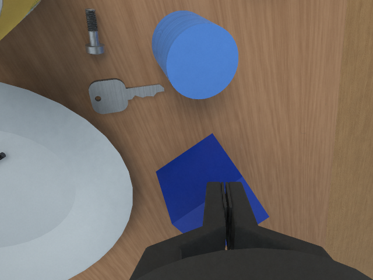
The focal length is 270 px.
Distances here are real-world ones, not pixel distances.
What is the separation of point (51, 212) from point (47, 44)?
0.135 m

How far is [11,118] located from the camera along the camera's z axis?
177mm

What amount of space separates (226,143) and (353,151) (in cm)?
177.8

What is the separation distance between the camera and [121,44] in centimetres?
18.1

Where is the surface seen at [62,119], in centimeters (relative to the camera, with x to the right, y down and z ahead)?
(-7.8, -1.3, 17.7)

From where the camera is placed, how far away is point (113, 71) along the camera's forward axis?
0.189m

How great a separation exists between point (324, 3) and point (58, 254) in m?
0.302

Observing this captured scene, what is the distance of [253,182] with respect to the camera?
29.1cm

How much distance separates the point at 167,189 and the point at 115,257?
12.3 cm

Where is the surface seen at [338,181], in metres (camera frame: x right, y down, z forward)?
(1.049, 0.287, 1.830)

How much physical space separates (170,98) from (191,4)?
0.219 feet

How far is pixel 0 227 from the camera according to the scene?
0.740ft

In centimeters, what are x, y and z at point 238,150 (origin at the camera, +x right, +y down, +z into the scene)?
(5.0, 1.0, 26.0)

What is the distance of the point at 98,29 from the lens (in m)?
0.173

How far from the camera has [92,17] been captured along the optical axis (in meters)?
0.162

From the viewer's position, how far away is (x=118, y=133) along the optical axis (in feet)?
0.705

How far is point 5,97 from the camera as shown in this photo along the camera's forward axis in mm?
161
